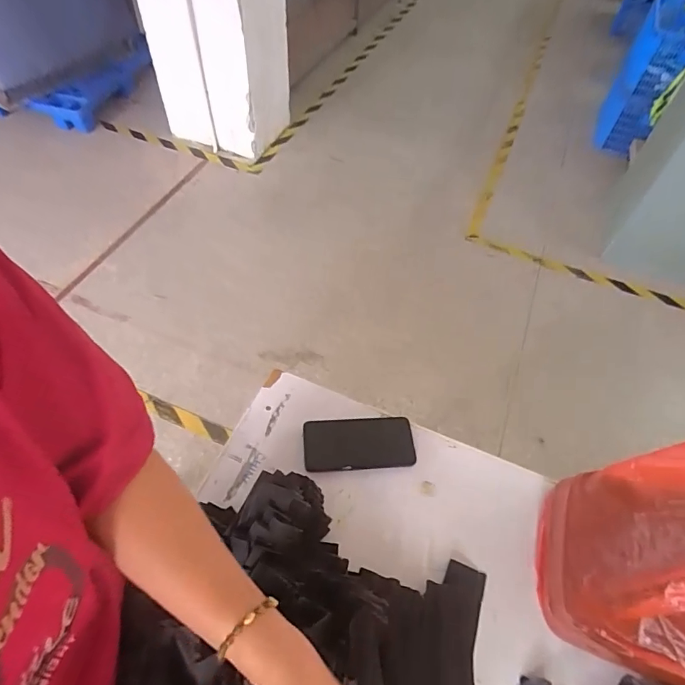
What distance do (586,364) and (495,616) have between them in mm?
2238

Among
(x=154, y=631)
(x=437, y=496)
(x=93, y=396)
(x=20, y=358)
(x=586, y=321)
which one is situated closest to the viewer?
(x=20, y=358)

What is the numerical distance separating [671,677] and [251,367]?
1.45m

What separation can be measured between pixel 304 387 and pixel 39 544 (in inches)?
19.24

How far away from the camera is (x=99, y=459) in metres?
0.32

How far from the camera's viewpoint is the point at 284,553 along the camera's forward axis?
537mm

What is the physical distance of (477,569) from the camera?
1.978 ft

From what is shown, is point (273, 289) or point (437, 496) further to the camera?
point (273, 289)

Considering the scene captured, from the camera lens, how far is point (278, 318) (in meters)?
2.05

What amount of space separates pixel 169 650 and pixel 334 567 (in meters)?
0.20

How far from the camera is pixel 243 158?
2447mm

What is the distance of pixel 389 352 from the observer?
1.71 m

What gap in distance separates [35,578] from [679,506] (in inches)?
22.30

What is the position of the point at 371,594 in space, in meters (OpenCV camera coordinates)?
(0.034, 0.296, 0.535)

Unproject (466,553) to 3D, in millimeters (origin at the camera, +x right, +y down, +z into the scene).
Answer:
(167, 284, 613)

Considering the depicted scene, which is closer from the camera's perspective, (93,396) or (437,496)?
(93,396)

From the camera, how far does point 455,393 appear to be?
2.26 m

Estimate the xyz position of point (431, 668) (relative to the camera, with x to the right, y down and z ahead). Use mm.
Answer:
(104, 382, 533)

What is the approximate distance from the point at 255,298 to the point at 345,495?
63.30 inches

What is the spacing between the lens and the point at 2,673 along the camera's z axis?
251mm

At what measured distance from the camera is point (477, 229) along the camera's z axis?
2253 mm

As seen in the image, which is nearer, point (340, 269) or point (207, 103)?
point (340, 269)

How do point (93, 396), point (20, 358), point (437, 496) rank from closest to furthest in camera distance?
point (20, 358) < point (93, 396) < point (437, 496)
